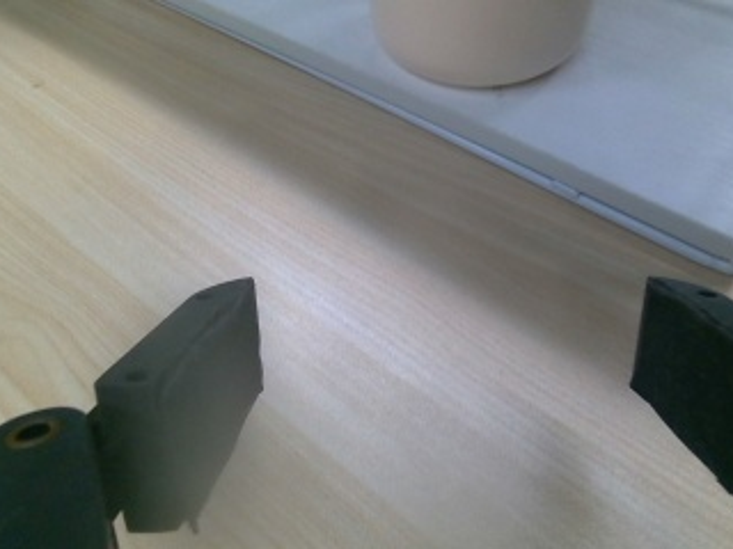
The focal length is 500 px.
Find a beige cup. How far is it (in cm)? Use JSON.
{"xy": [470, 42], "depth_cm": 16.5}
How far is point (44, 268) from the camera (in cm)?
16.6
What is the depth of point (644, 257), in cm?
16.0
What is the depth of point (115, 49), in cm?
23.7
